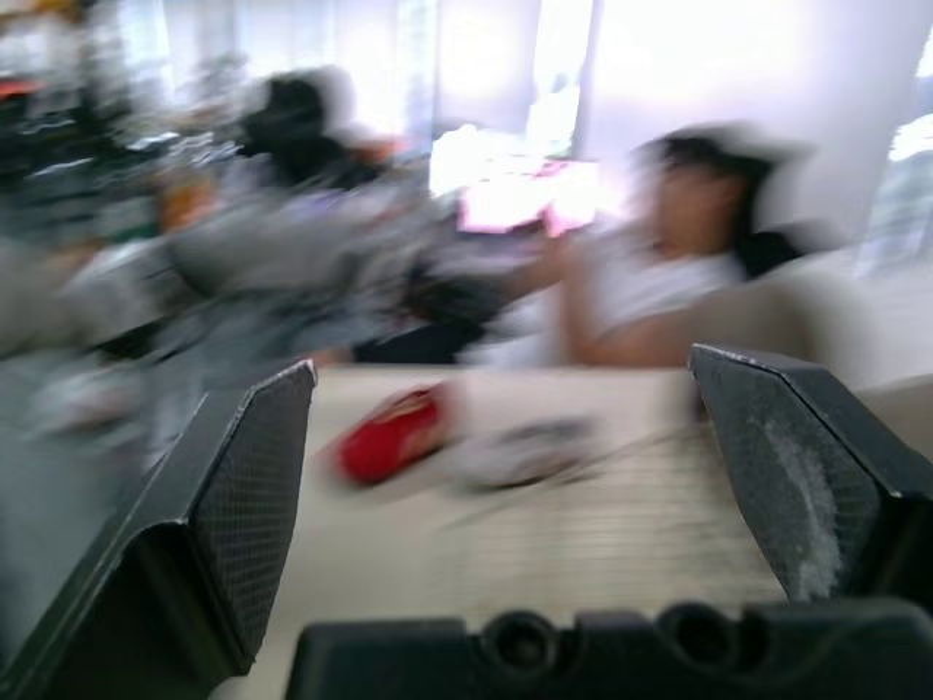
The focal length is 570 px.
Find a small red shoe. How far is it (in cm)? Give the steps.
Position in the image: (406, 429)
Edges: (381, 408), (413, 463)
Size in the image = √((413 - 381)² + (463 - 408)²) = 64 px
Real size ≈ 6.5 cm
Distance from the camera = focal length · real size / size in the image = 570 · 6.5 / 64 = 57.9 cm
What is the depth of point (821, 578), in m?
0.068
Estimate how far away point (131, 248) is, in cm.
43.3
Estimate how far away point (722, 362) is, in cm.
9.5
